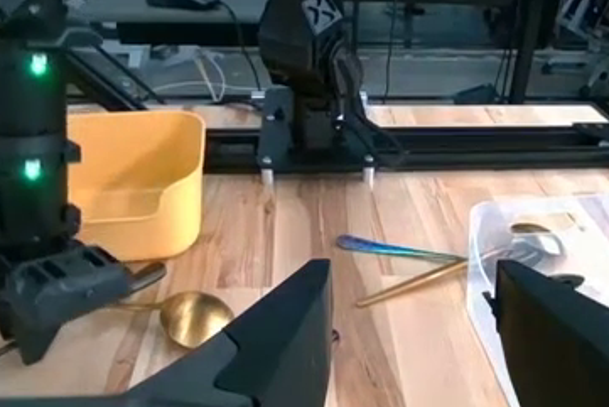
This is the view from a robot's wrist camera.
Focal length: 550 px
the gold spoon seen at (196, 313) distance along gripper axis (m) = 0.24
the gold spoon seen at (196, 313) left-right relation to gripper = left
